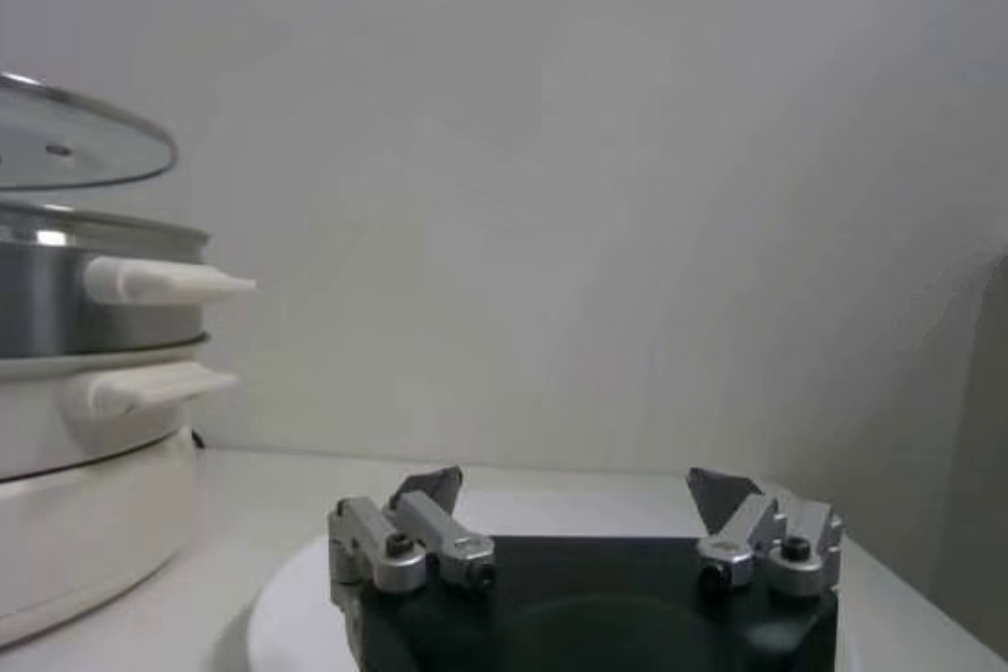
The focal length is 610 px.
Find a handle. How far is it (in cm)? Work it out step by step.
Position in the image: (126, 280)
Endpoints: (84, 278), (249, 291)
Apparent span = √((249 - 84)² + (291 - 278)²) = 166 px
True span ≈ 8.8 cm
Depth = focal length · true span / apparent span = 610 · 8.8 / 166 = 32.3 cm
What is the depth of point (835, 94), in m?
0.65
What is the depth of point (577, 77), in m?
0.65
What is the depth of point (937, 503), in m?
0.70
